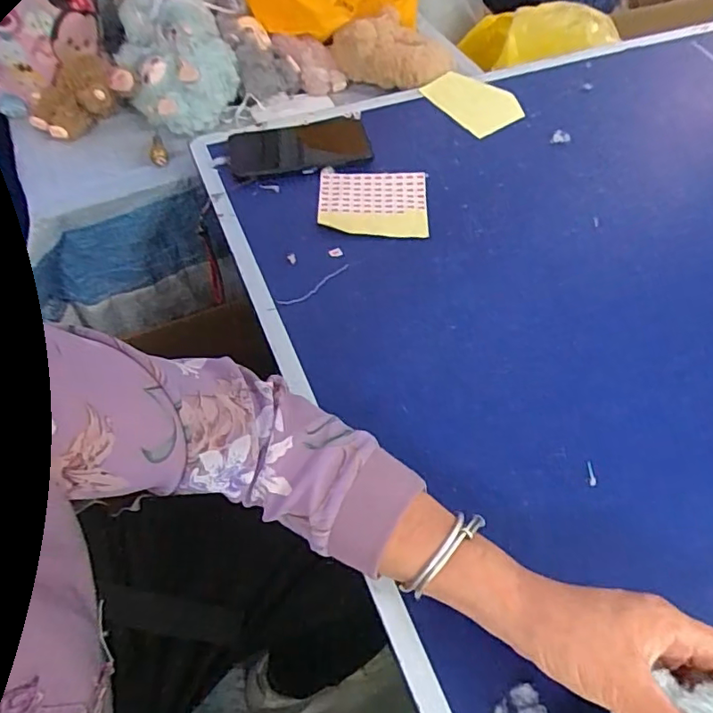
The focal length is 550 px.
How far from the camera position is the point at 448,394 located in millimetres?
490

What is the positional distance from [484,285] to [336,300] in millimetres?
148

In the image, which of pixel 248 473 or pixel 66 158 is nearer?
pixel 248 473

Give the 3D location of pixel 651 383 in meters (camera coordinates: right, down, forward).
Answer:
(0.265, 0.024, 0.500)

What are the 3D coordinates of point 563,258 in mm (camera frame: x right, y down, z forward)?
(216, -103, 579)

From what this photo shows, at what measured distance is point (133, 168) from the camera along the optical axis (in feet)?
2.141

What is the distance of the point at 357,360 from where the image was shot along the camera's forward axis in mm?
509

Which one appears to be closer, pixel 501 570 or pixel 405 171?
pixel 501 570

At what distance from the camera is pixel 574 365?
1.662 ft

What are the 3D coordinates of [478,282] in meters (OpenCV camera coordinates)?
(0.122, -0.074, 0.554)

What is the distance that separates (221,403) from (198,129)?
1.507 ft

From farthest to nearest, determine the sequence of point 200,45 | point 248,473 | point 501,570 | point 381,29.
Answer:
point 381,29 → point 200,45 → point 248,473 → point 501,570

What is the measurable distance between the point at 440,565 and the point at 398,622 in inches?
2.66

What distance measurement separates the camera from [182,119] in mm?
665

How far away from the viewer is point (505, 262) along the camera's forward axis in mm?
571

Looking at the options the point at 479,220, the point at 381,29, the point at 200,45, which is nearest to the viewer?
the point at 479,220

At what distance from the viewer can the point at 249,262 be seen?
548 mm

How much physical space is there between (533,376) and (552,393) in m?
0.022

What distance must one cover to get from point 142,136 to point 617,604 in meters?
0.683

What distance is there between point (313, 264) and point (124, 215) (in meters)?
0.254

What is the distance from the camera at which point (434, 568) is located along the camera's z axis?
0.353 meters

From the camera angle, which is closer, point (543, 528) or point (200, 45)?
point (543, 528)

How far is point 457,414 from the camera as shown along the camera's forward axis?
480 mm
